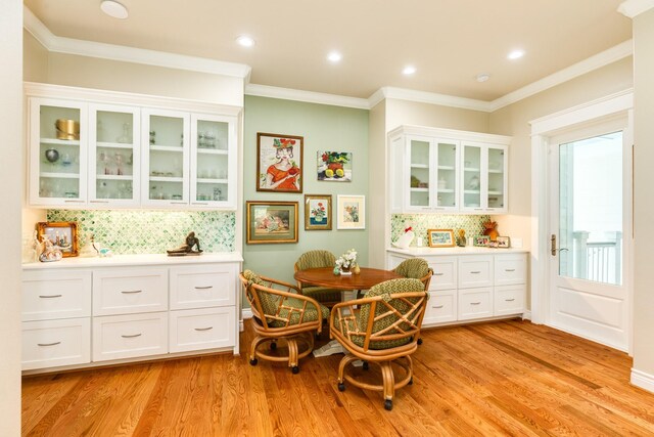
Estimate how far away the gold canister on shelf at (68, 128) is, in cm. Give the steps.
Edge pixels: (55, 129), (79, 129)
Physical size ~ 21.8 cm
Size in the image = 79 - 55 = 24 px
Focal length ~ 320 px
Depth = focal length * physical size / size in the image = 320 * 21.8 / 24 = 290.7 cm
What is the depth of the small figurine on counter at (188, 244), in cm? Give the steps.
Edge pixels: (167, 255), (195, 233)
Physical size ~ 36.5 cm
Size in the image = sqrt((195 - 167)**2 + (255 - 233)**2) = 36 px
Depth = focal length * physical size / size in the image = 320 * 36.5 / 36 = 324.4 cm
